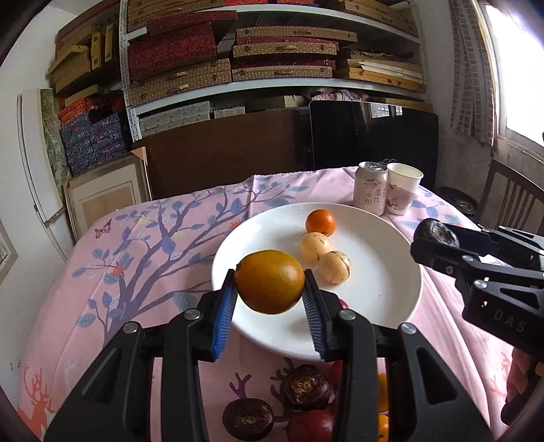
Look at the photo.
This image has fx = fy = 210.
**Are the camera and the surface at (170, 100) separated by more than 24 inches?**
yes

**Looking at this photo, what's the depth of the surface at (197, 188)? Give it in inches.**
Close to 41.2 inches.

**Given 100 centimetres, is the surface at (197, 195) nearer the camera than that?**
yes

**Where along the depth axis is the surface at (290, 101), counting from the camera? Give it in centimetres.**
Depth: 99.7 centimetres.

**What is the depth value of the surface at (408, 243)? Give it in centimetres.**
Depth: 23.4 centimetres.

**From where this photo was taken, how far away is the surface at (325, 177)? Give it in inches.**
Depth: 19.6 inches.

